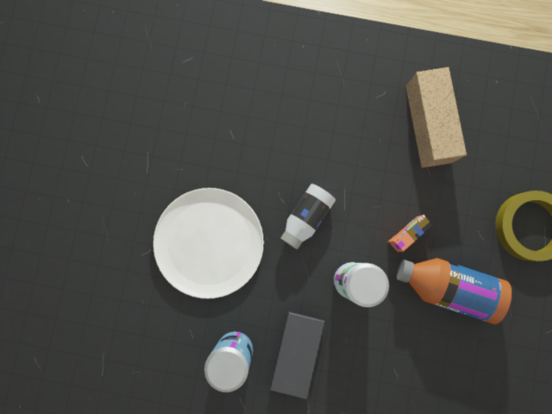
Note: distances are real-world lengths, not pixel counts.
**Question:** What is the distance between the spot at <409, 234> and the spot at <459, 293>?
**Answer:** Approx. 0.10 meters.

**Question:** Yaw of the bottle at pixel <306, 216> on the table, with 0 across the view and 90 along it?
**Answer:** Approx. 56°.

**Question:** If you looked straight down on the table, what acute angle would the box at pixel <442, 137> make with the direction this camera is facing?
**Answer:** Approx. 9°.

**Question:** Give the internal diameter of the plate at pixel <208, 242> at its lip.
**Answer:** Approx. 0.16 meters.

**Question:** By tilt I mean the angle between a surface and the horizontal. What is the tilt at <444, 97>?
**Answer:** Approx. 0°.

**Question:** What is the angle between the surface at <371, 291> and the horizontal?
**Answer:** Approx. 0°.

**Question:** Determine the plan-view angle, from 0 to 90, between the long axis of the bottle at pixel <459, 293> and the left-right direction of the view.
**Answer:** Approx. 18°.

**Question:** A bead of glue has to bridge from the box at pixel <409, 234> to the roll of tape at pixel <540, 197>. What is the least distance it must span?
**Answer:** Approx. 0.11 meters.

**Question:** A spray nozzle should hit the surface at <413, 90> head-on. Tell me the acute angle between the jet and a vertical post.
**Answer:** Approx. 90°.

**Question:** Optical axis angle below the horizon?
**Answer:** Approx. 84°.

